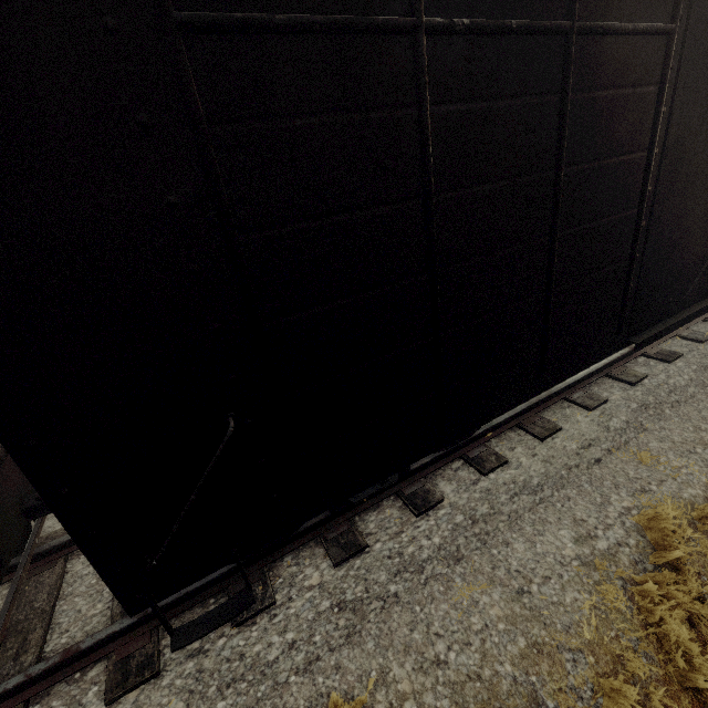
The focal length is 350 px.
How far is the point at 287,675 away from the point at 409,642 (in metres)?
1.07

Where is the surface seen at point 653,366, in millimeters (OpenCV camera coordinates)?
(4966, 211, 5875)

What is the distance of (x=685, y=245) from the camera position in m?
4.22

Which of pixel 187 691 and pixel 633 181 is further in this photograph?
pixel 633 181

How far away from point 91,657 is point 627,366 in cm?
792

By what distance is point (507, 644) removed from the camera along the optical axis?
9.73ft

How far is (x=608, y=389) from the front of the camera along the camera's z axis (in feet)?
18.1

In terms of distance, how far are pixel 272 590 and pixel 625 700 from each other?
117 inches

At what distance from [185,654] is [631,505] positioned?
471 centimetres

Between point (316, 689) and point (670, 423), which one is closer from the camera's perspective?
point (316, 689)

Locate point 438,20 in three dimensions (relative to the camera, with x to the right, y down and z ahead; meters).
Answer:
(0.48, -1.90, 2.02)

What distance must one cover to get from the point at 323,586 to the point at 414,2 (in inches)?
178

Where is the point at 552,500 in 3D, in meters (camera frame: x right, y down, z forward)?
(2.30, 1.70, 4.10)

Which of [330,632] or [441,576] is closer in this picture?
[330,632]

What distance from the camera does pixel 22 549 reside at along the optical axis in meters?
4.10

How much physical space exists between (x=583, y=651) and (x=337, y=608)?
6.88ft

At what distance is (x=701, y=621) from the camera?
125 inches

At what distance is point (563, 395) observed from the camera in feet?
17.8

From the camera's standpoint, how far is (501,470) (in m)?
4.42

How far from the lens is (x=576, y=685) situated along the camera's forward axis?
281cm

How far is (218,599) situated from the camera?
352cm
